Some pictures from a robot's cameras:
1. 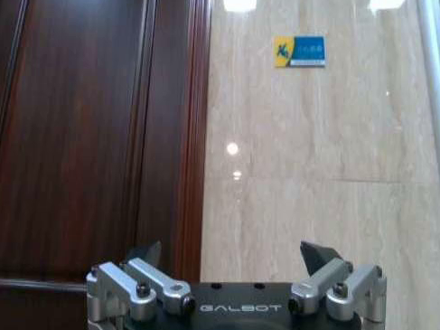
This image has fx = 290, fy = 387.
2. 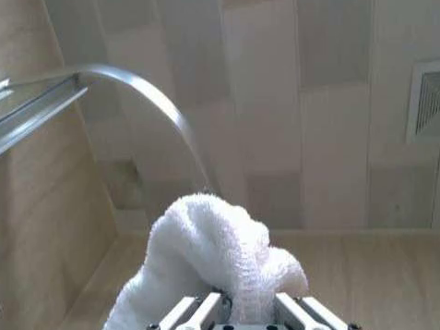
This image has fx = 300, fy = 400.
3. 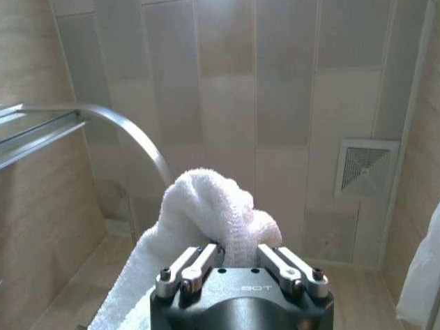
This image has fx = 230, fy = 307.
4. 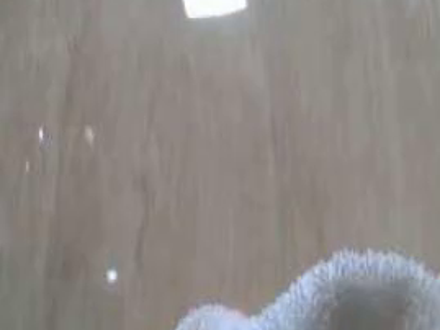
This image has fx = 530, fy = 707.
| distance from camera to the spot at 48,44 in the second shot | 1.666m. |
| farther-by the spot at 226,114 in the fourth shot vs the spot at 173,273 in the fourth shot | 0.058m. |
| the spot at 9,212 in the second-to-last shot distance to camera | 1.195m. |
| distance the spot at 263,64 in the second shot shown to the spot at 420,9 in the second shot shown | 0.637m. |
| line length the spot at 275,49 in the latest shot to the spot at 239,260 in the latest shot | 0.150m. |
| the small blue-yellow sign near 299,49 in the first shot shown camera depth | 0.746m. |
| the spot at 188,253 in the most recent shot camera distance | 0.374m. |
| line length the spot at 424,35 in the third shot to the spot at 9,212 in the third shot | 2.143m. |
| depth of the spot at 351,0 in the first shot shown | 0.763m. |
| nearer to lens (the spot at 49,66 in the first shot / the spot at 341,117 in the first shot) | The spot at 341,117 in the first shot. |
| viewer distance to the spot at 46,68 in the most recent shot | 0.469m. |
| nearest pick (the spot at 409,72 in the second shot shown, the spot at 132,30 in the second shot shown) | The spot at 409,72 in the second shot shown. |
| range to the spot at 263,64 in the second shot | 1.417m. |
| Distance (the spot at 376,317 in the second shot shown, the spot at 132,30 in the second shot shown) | 1.508m. |
